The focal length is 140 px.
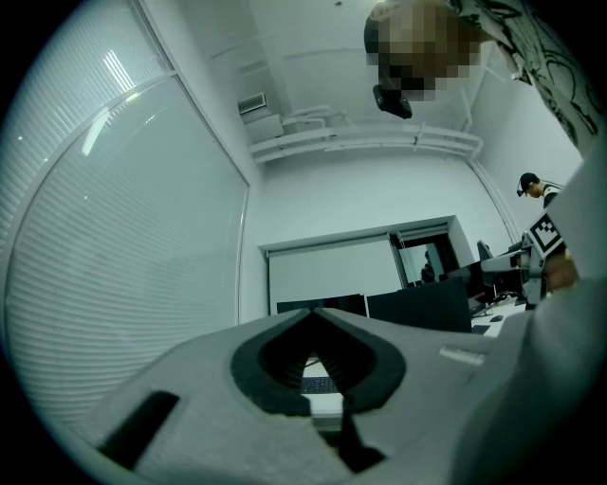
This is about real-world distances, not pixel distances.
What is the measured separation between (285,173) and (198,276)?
61.13 inches

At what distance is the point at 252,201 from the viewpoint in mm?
1402

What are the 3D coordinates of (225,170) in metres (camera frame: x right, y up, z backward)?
(-0.655, 0.584, -1.004)

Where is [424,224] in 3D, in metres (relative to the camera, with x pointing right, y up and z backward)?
(1.261, 0.177, -1.266)

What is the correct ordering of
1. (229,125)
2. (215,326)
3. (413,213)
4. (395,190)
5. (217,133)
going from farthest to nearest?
(395,190)
(413,213)
(229,125)
(217,133)
(215,326)

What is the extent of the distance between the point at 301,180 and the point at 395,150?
1452mm

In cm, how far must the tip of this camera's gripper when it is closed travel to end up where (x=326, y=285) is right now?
122.9

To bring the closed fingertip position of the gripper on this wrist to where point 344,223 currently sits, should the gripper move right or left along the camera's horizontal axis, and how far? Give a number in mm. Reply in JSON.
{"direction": "right", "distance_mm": 358}

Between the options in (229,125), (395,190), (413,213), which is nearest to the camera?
(229,125)

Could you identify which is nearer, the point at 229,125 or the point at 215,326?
the point at 215,326

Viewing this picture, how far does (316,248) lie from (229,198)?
916 millimetres

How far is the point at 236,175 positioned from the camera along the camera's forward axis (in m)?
1.172

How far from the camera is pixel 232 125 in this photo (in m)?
1.069

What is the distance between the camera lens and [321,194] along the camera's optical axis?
1497mm

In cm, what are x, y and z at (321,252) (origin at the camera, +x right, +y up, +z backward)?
(15.0, -10.8, -140.5)

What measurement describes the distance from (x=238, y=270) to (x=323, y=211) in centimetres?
95.1

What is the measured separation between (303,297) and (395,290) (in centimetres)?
83.8

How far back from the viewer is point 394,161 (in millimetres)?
1544

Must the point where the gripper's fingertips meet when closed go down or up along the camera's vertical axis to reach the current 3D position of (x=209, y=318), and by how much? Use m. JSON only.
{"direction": "down", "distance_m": 0.396}

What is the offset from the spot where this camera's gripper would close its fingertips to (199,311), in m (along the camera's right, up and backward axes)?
(-0.586, -0.327, -0.520)

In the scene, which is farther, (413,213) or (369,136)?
(369,136)

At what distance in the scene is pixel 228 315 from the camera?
0.842 meters

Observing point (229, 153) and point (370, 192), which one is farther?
point (370, 192)

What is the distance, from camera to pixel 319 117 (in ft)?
4.383

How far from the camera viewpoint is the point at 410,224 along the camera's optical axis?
1226mm

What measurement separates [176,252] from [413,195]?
6.636 ft

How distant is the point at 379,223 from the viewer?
1248mm
